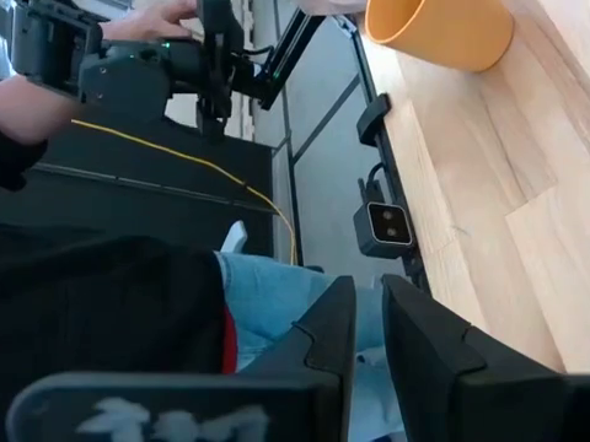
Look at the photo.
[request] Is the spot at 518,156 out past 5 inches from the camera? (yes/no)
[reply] yes
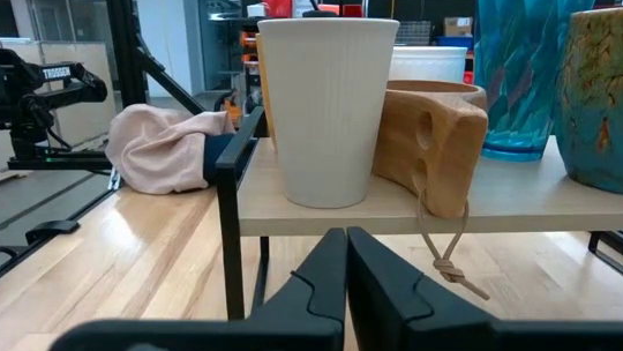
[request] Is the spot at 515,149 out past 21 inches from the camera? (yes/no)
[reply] no
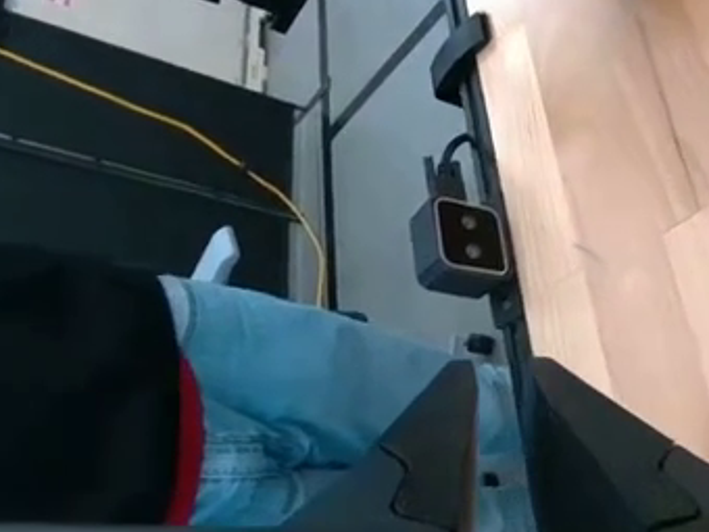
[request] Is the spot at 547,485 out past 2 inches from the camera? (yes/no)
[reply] yes
